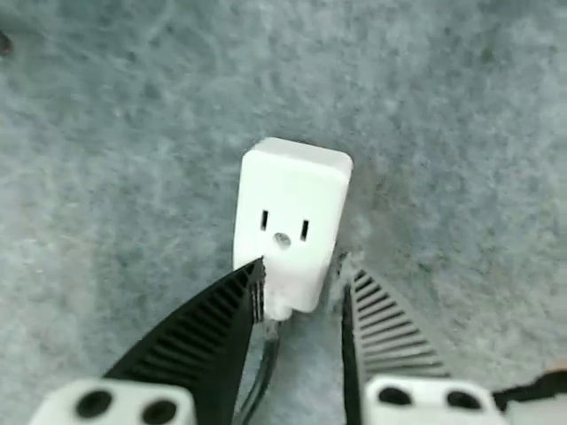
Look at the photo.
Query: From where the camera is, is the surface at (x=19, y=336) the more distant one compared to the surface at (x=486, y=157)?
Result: yep
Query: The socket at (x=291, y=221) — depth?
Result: 11.7 centimetres
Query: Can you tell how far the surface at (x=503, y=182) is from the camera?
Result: 11.8 centimetres
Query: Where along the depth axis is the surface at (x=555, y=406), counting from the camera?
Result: 13.0 centimetres
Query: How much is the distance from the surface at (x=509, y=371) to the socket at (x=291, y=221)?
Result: 9.2 centimetres
